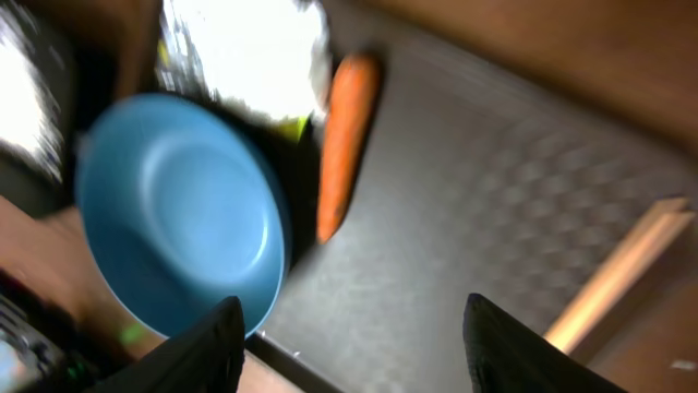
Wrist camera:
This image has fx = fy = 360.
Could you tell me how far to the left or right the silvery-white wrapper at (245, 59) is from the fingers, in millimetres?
71 millimetres left.
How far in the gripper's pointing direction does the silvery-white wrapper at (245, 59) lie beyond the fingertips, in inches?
7.5 inches.
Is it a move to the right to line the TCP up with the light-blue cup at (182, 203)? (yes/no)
No.
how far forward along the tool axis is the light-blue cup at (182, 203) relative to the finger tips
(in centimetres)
21.8 centimetres.
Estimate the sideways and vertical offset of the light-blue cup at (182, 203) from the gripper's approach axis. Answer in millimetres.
151 millimetres left / 70 millimetres down.
